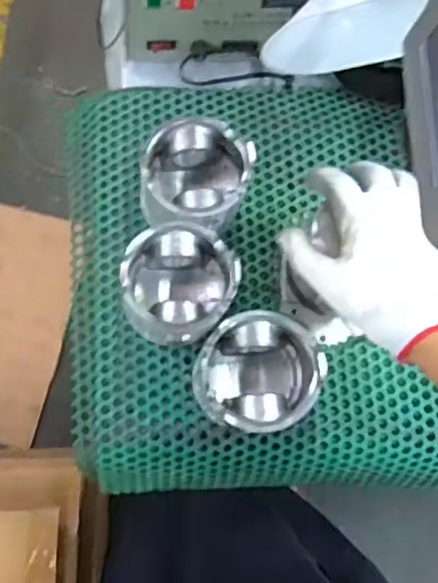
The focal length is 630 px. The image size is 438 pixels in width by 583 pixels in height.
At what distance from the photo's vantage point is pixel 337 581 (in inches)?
26.25

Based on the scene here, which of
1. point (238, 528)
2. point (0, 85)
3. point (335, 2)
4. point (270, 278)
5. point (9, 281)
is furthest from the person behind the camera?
point (0, 85)

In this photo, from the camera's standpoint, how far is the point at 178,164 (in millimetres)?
563

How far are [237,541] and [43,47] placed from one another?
140.0 centimetres

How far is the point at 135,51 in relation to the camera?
0.62 metres

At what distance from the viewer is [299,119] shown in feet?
2.10

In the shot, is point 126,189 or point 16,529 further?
point 16,529

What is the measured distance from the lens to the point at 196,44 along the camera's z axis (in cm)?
62.3

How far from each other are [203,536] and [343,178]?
42.5 cm

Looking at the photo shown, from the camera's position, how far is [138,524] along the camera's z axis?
801 mm

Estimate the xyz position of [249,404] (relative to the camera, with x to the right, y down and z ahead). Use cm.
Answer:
(2.3, 8.8, 50.4)

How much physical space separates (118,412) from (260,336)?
5.52 inches

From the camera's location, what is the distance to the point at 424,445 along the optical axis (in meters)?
0.58

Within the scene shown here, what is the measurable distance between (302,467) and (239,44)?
41.8 centimetres

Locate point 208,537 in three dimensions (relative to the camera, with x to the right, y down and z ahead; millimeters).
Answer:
(-13, 266, 694)

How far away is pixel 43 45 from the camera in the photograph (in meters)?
1.62

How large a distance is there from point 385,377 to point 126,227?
0.27 meters

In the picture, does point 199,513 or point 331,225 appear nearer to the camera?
point 331,225

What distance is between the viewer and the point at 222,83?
65.6 cm

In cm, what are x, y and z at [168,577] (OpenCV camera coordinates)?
(-5.5, 30.1, 67.0)

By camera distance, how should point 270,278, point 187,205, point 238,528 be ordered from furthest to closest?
1. point 238,528
2. point 270,278
3. point 187,205

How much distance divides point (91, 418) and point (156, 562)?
262 mm

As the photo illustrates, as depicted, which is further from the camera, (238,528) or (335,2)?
(238,528)
